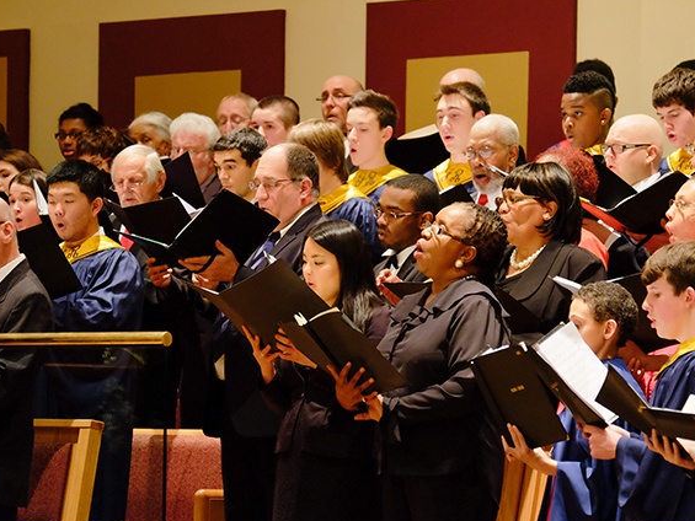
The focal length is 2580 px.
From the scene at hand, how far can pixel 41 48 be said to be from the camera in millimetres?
17257

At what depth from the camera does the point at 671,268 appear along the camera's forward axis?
659cm

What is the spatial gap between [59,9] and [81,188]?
7.48 metres

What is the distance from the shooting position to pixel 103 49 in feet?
55.3

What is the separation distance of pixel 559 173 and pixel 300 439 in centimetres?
139

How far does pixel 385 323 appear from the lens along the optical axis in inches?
295

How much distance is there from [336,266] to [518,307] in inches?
22.3

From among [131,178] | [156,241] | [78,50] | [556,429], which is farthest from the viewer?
[78,50]

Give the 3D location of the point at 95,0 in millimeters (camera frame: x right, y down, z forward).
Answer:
(-1655, -1708, 16957)

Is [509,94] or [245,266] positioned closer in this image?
[245,266]

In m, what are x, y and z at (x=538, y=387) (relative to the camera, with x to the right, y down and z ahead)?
(0.46, 0.31, 6.24)

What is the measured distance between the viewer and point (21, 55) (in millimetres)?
17228

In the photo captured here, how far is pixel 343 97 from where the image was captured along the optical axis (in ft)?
41.9

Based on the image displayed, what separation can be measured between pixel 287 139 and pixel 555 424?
4.94m

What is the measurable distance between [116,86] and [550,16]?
11.7 ft

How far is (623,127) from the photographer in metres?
10.2

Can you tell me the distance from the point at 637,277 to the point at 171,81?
9.53 metres

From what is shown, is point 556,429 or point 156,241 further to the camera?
point 156,241

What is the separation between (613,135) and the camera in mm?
10260

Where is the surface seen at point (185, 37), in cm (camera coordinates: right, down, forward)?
(-104, -143, 1651)

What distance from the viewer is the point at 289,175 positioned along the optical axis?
30.1 ft

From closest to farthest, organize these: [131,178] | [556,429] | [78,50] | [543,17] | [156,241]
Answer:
[556,429] → [156,241] → [131,178] → [543,17] → [78,50]

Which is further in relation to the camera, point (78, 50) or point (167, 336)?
point (78, 50)
